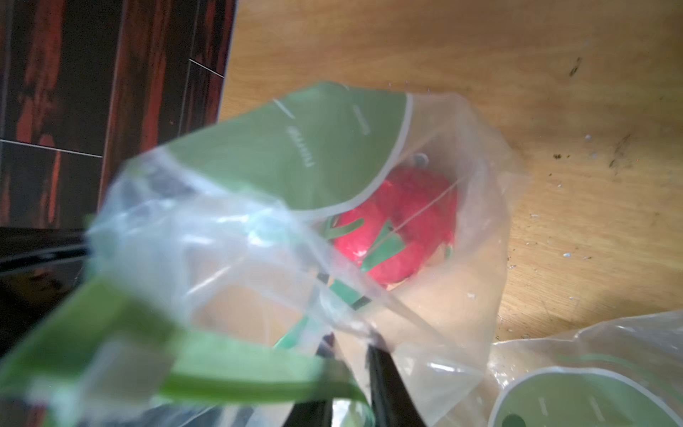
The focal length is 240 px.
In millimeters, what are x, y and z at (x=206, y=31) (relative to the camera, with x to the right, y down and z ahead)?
(-310, -373, 529)

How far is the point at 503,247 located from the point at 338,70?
0.958 feet

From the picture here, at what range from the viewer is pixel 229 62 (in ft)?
1.653

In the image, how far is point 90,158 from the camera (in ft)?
1.455

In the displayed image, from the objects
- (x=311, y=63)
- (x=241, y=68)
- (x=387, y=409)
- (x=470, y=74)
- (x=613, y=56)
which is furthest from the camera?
(x=241, y=68)

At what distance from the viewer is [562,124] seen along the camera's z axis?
199 mm

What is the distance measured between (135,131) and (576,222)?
69.5 cm

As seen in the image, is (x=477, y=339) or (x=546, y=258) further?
(x=477, y=339)

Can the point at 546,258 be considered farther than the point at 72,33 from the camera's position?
No

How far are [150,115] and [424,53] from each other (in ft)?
1.776

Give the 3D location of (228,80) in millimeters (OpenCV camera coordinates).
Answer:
(-245, -258, 501)

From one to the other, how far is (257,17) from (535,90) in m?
0.484

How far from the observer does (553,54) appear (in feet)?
0.672

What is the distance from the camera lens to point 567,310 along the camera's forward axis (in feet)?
0.633

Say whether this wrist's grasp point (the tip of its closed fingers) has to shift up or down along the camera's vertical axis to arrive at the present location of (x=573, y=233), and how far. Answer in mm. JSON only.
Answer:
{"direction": "up", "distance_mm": 34}

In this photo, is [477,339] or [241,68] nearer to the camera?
[477,339]

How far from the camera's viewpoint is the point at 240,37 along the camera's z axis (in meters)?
0.484

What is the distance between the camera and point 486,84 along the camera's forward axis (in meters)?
0.232

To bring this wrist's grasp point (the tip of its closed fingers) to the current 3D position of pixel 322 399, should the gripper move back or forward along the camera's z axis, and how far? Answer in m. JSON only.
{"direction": "back", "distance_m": 0.027}

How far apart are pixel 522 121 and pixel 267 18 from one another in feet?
1.486

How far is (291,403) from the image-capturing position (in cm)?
6.6

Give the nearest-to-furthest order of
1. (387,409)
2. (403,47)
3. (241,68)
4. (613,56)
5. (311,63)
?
1. (387,409)
2. (613,56)
3. (403,47)
4. (311,63)
5. (241,68)

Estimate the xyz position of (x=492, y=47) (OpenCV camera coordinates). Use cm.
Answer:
(14.2, -14.8, 23.1)

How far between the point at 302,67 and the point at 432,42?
20.6 centimetres

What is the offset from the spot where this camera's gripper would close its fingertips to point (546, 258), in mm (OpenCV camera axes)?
(169, -14, 107)

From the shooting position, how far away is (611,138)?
0.183 metres

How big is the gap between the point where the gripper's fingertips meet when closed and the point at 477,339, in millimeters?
191
